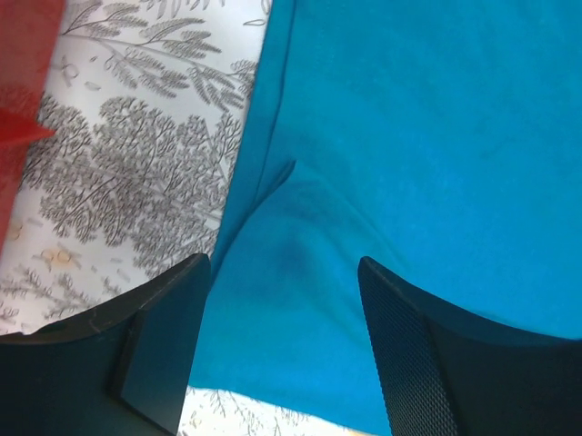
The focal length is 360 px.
Is the target, the blue cloth near (435,113), left or right of where the fingers are?
Answer: right
Please estimate how far the blue cloth near (435,113) lies ahead of the gripper tips along its pointing axis. I need it in inches.
Answer: roughly 2.8 inches
